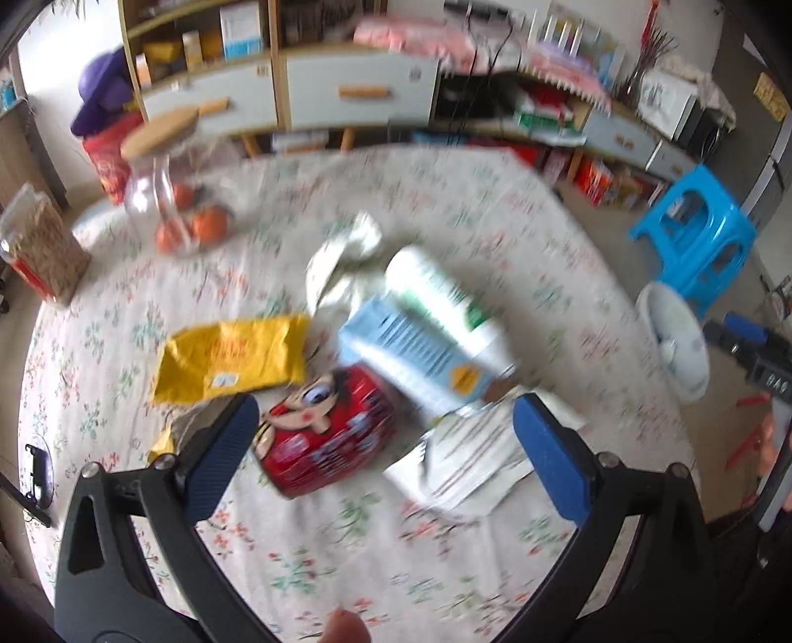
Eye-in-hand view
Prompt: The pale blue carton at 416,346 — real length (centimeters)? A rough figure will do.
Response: Approximately 9 centimeters.

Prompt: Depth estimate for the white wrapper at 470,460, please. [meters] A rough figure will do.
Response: 0.15 meters or so.

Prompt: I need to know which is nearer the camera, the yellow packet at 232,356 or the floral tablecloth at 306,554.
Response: The floral tablecloth.

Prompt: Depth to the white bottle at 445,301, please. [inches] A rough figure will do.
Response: I'd say 8 inches.

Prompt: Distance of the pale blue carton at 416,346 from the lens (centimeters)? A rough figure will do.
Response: 17 centimeters from the camera.

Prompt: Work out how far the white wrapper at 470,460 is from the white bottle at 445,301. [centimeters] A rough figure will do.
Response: Around 10 centimeters.

